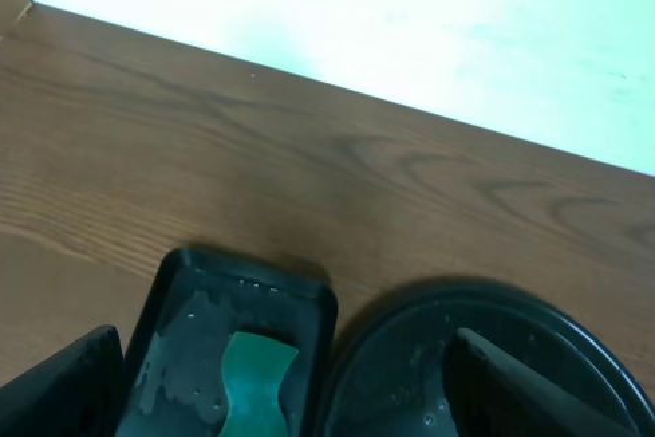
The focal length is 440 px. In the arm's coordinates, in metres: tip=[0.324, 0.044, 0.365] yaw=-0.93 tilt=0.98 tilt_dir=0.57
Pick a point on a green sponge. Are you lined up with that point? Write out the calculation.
Green sponge: at (259, 357)
Spot straight below the gripper: (241, 424)
Error right in the picture ≈ 0.015 m
Error up in the picture ≈ 0.060 m
Picture right, in the arm's axes = (cos(yaw), sin(yaw)) = (cos(-0.93), sin(-0.93)) = (0.598, -0.802)
Picture up, in the arm's axes = (-sin(yaw), cos(yaw)) = (0.802, 0.598)
Move = error right × picture right + error up × picture up = 0.015 × (0.598, -0.802) + 0.060 × (0.802, 0.598) = (0.057, 0.024) m
Goal = tip + move = (0.324, 0.044) + (0.057, 0.024) = (0.381, 0.068) m
Length of the move = √(0.057² + 0.024²) = 0.062 m
Lined up (within 0.02 m)? 0.062 ≥ 0.02, so no
